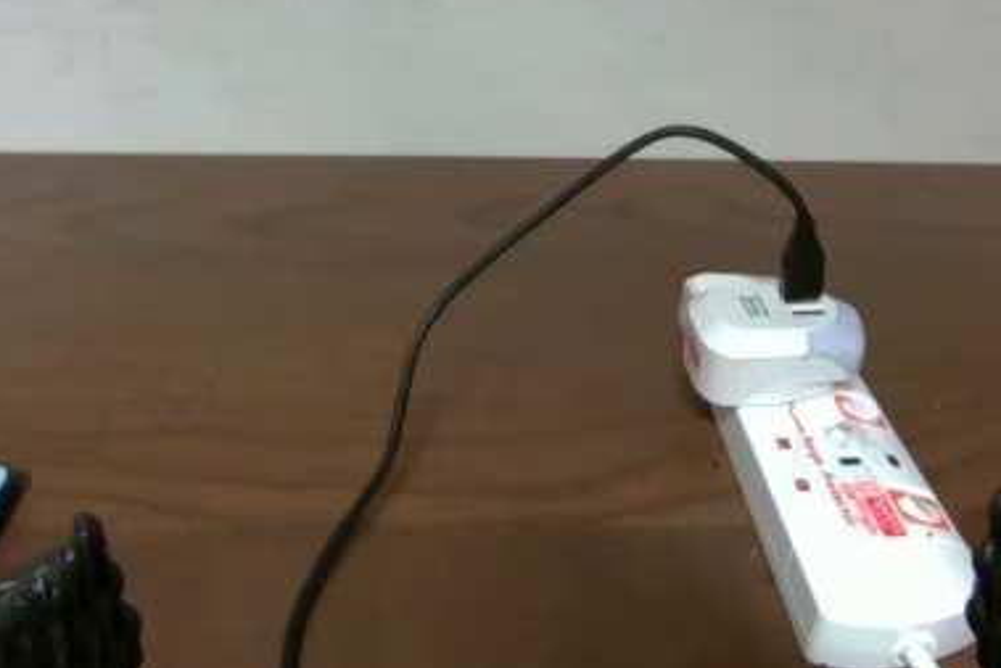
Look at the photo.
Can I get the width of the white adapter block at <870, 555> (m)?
0.065 meters
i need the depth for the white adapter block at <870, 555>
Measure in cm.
28.2 centimeters
